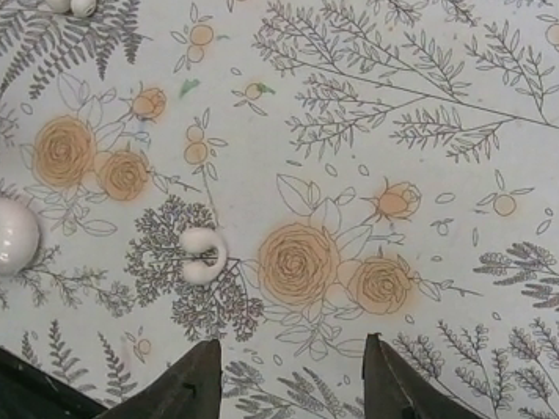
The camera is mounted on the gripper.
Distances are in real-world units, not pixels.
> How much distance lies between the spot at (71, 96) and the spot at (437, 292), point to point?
221 mm
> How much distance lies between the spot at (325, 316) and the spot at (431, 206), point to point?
70 mm
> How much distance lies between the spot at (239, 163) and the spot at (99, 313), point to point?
108 mm
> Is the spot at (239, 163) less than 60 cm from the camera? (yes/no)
yes
